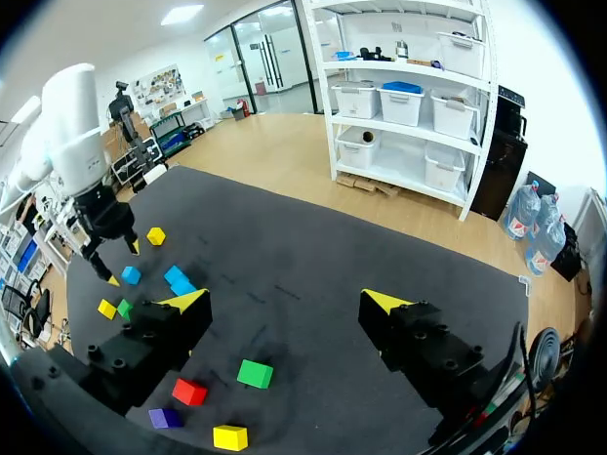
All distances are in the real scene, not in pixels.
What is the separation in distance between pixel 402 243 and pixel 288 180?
158.3cm

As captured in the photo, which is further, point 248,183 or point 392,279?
point 248,183

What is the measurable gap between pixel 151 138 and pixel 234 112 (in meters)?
1.68

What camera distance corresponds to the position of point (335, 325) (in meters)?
0.24

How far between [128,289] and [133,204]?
41.5cm

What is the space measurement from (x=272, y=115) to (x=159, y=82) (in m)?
2.38

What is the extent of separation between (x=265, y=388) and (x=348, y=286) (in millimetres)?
177

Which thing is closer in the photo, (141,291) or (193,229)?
(141,291)

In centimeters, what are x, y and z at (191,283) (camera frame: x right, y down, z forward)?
(-19.6, 10.2, 31.8)

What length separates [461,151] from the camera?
3.542 feet

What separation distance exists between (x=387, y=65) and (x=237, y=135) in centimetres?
267.5

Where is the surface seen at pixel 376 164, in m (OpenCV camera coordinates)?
(0.558, -0.474, 1.455)

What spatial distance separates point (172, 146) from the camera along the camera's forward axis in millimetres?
2808

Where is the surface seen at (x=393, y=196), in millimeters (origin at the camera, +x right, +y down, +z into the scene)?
(674, -224, 1423)

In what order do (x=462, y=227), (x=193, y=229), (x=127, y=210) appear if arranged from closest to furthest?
(x=127, y=210)
(x=193, y=229)
(x=462, y=227)

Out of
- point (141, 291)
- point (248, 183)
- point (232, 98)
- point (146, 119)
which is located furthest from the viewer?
point (232, 98)

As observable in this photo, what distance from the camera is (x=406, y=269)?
27.9 centimetres

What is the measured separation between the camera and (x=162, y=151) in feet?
8.86

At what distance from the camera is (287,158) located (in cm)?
208.8

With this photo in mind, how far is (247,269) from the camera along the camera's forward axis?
0.33 m

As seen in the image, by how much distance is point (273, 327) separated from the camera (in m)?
0.25

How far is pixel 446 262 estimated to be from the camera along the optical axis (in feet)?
0.89

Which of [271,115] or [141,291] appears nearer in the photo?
[141,291]
